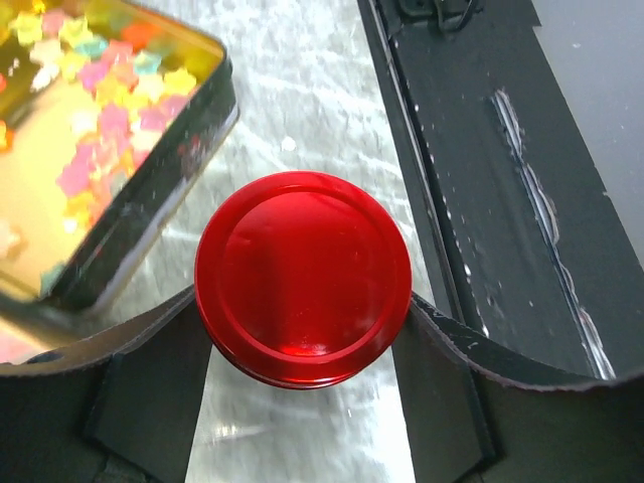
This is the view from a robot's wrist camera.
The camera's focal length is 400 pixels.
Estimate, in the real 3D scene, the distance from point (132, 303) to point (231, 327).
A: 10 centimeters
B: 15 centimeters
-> B
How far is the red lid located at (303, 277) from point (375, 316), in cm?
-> 2 centimeters
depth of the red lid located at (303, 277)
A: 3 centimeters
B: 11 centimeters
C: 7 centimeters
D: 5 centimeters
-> B
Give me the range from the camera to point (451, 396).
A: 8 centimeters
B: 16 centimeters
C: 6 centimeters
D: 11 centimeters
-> A
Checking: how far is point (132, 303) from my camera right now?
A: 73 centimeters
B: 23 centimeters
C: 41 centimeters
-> B
